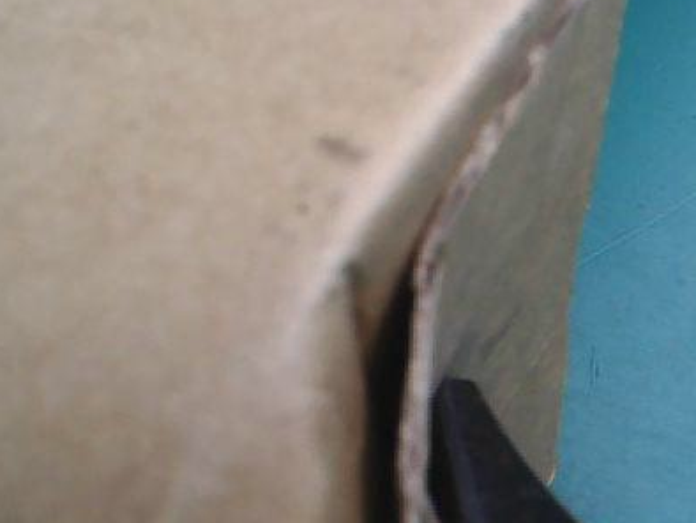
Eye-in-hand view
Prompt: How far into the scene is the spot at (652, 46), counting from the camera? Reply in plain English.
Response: Around 0.279 meters.

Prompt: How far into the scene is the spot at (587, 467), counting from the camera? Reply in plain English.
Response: Around 0.227 meters.

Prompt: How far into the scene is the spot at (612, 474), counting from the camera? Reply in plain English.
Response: Around 0.226 meters.

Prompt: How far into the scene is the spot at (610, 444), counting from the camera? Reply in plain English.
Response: Around 0.229 meters.

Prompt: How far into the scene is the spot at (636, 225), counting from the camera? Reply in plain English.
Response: Around 0.255 meters.

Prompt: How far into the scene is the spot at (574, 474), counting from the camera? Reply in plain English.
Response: Around 0.227 meters.

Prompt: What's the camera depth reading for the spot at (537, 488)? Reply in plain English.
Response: It's about 0.090 meters away.

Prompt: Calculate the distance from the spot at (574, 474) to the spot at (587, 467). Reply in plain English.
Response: Around 0.004 meters, point to point.

